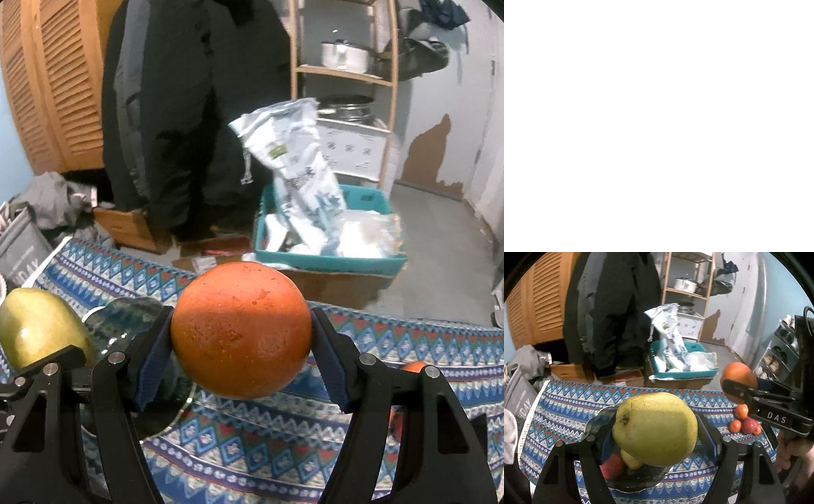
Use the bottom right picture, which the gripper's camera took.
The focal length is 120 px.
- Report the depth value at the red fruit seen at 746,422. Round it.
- 13 inches.
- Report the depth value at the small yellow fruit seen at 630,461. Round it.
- 9 inches.
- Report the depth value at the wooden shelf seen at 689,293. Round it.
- 22 inches.
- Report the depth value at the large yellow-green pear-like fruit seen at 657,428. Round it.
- 3 inches.
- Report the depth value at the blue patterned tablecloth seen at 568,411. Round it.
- 12 inches.
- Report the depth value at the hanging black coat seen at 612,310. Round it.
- 15 inches.
